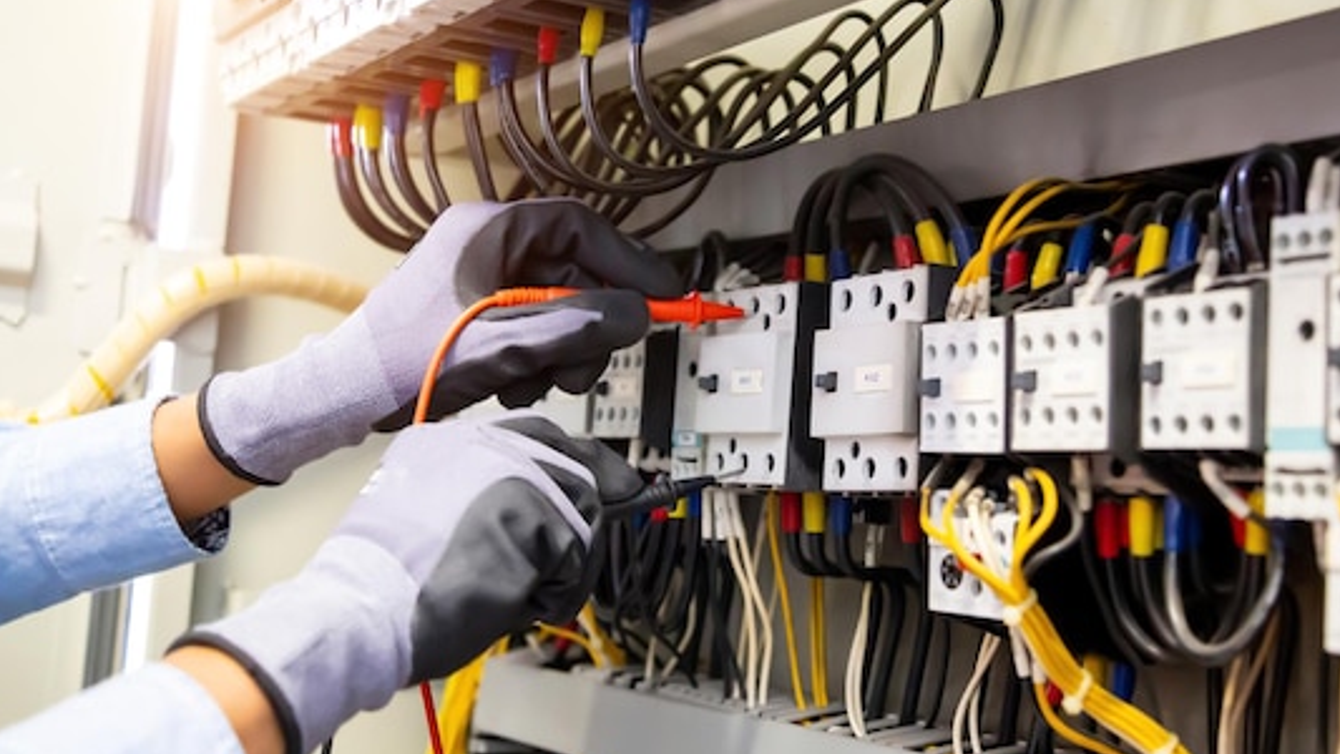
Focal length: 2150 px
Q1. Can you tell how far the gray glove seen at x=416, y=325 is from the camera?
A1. 929 millimetres

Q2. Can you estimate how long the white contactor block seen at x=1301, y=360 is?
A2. 109 millimetres

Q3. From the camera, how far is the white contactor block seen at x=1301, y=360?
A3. 769 millimetres

